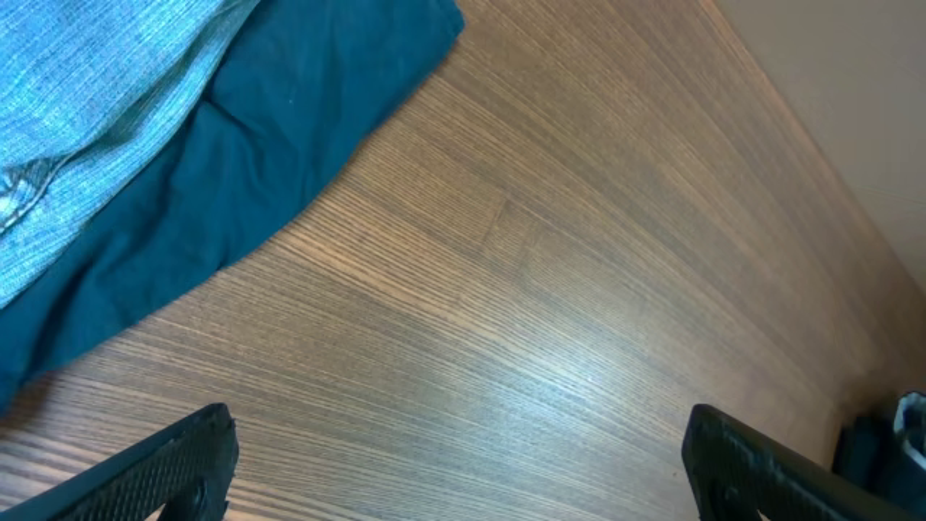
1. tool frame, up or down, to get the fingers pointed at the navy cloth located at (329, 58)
up
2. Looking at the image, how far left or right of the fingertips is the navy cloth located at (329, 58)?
left 6.9 cm
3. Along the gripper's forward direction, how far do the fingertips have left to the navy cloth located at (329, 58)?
19.2 cm
